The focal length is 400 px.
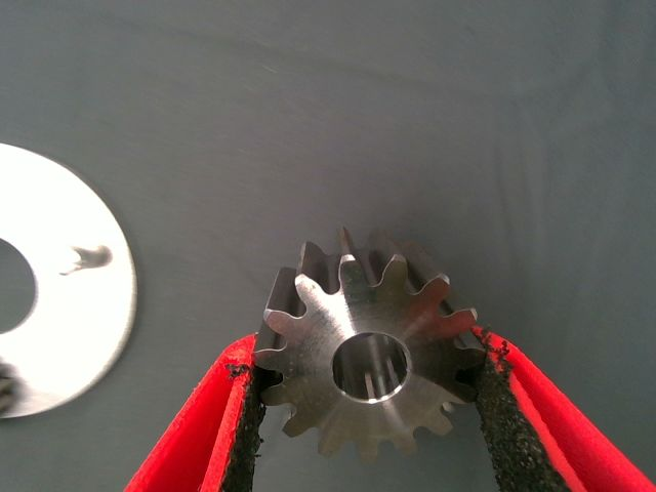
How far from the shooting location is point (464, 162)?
207 millimetres

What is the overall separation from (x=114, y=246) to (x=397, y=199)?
14.4cm

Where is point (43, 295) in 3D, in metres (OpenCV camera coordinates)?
(-0.142, 0.027, 0.191)

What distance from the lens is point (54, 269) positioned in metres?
0.189

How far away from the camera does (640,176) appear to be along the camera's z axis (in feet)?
0.701

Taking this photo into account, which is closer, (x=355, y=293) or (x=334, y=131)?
(x=355, y=293)

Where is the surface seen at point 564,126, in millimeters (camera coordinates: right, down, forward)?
(122, -61, 207)

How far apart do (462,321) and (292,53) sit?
0.166 m

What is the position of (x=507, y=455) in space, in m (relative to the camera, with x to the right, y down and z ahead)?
(0.032, 0.040, 0.072)

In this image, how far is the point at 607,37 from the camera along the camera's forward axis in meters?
0.203

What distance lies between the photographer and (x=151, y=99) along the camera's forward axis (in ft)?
0.629

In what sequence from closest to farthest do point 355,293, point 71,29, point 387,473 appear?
point 355,293 → point 71,29 → point 387,473

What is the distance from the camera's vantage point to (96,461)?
210 millimetres

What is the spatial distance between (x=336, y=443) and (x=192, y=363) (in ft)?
0.477

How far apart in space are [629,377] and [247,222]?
23.6 centimetres

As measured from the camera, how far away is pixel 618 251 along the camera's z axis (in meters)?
0.218

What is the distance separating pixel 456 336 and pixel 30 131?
0.214 metres

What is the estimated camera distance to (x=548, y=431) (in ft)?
0.211

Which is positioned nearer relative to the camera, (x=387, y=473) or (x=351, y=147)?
(x=351, y=147)

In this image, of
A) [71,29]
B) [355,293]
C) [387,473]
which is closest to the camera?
[355,293]

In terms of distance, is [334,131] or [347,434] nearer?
[347,434]

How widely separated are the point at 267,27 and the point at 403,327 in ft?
0.573

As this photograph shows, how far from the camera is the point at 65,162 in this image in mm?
189
